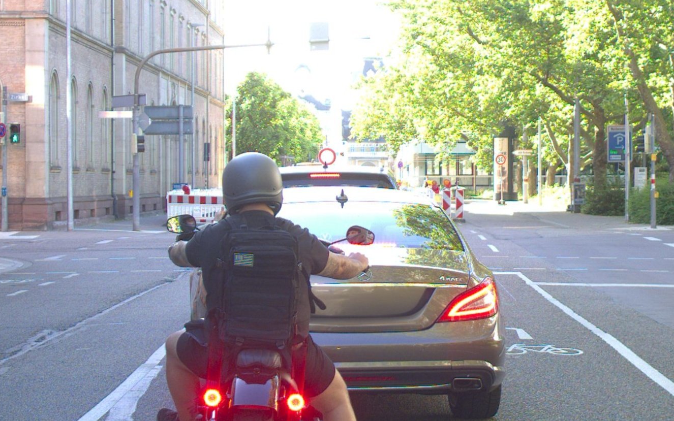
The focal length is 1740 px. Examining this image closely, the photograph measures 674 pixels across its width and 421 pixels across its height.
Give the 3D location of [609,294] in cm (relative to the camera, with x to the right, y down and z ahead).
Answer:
(360, 110, 2290)

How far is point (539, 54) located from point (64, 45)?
2641cm

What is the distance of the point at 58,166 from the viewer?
159 ft

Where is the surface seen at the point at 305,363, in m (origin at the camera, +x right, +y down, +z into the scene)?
(-0.13, 0.63, 7.16)

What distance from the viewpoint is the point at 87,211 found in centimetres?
4899

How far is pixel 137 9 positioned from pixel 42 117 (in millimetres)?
13103

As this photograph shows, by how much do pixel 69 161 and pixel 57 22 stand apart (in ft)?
14.9

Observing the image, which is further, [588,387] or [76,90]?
[76,90]

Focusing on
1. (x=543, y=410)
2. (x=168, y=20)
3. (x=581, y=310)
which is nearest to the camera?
(x=543, y=410)

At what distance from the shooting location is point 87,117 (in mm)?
48937

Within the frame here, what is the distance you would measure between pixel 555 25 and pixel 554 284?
149ft

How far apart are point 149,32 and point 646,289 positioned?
42.5m

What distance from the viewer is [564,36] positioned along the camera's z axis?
2736 inches

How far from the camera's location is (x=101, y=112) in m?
55.2

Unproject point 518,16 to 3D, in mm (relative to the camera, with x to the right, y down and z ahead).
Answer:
(7365, -7841, 70630)

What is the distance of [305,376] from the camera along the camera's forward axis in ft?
23.8

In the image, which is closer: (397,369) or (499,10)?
(397,369)

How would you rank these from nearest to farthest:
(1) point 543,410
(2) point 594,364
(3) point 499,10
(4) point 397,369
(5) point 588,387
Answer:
(4) point 397,369 < (1) point 543,410 < (5) point 588,387 < (2) point 594,364 < (3) point 499,10

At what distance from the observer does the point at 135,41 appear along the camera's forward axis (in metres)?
60.9

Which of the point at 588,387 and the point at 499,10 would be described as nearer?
the point at 588,387

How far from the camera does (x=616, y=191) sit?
71.2 m

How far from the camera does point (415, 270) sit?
9.83m

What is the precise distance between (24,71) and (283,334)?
4259 cm
